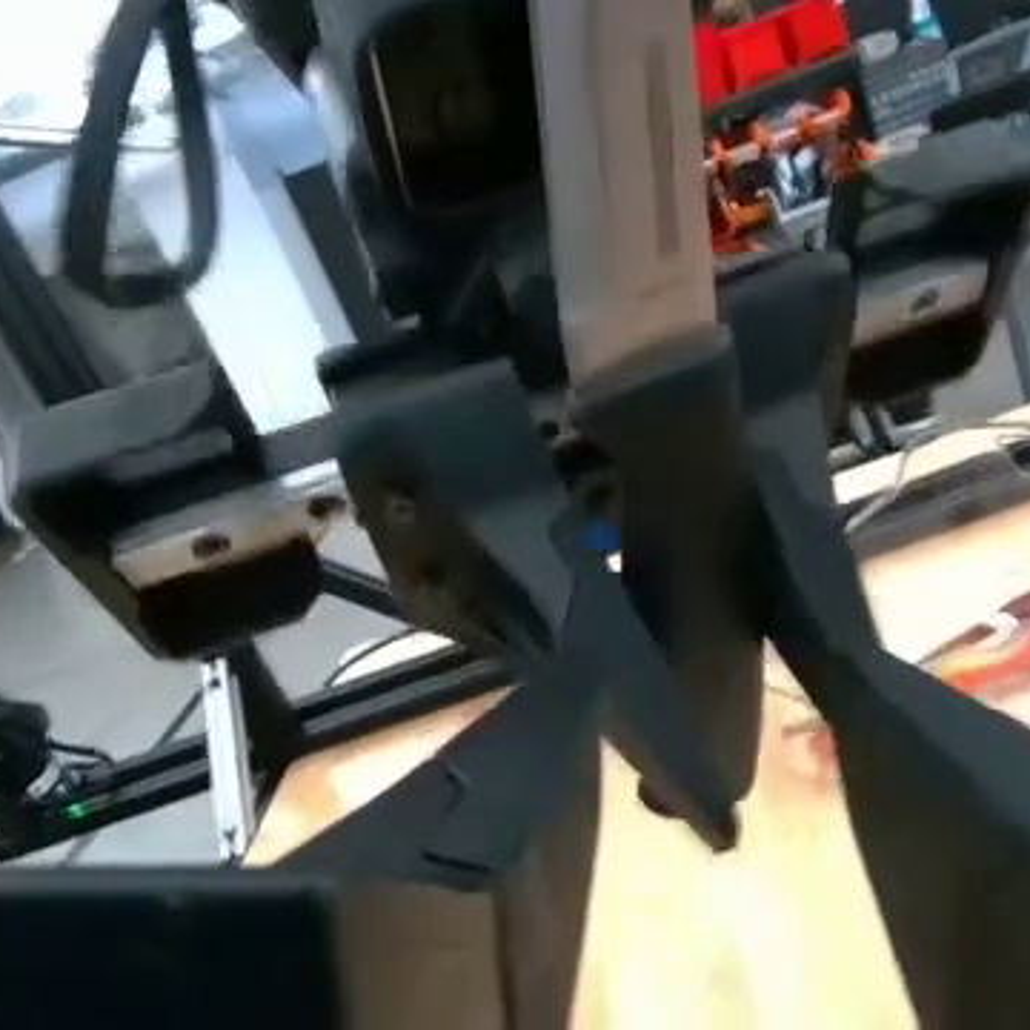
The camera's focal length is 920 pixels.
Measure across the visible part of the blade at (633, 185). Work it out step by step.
Actual span ~ 1.8 cm
Edges: (548, 193), (702, 180)
Span in pixels = sqrt((702 - 548)**2 + (193 - 180)**2) = 155 px
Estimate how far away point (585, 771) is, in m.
0.083
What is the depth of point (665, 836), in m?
0.518
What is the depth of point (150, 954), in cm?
3.4
